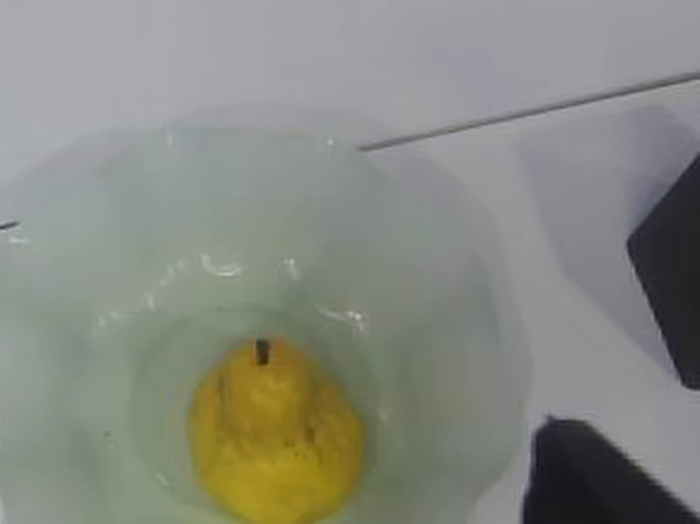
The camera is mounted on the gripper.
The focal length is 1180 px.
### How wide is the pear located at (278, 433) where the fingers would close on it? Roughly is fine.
Around 7 centimeters

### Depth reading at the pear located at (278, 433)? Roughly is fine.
Around 44 centimeters

